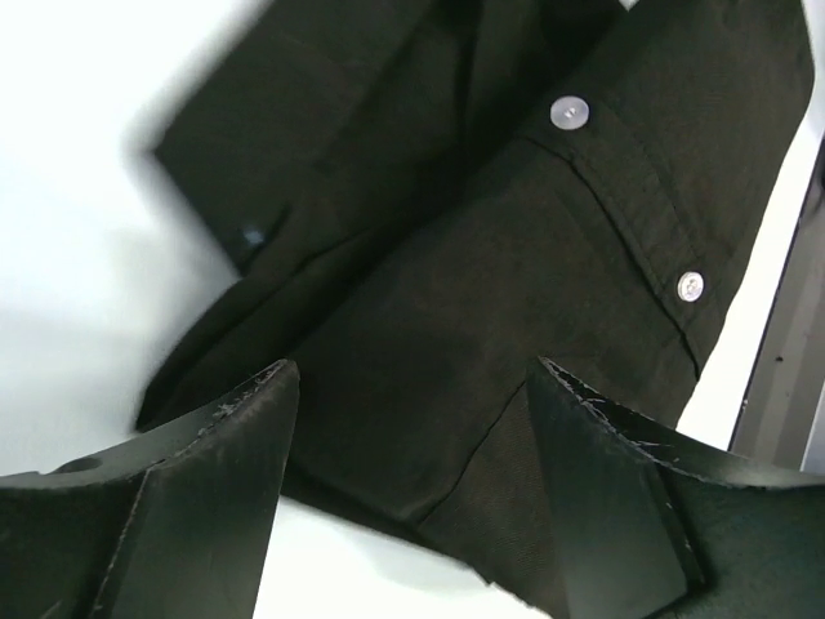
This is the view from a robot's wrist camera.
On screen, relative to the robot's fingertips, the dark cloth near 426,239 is higher.
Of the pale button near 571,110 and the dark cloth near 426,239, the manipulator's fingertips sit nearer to the dark cloth.
